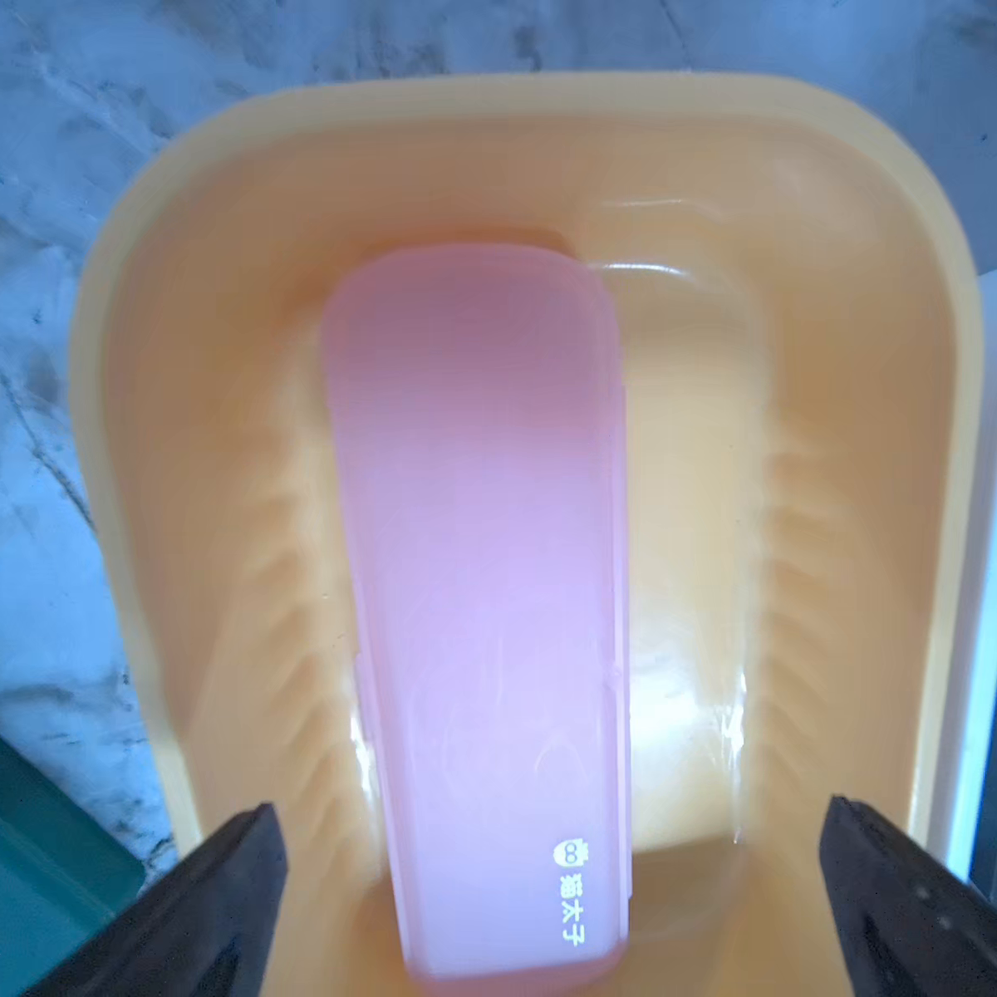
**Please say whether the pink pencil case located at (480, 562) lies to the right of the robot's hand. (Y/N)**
N.

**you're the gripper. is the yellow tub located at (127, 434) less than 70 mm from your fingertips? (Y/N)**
N.

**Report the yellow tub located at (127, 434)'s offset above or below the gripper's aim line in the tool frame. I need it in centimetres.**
Up 5.6 cm.

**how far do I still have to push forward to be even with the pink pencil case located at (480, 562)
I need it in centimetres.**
Roughly 6.5 cm.

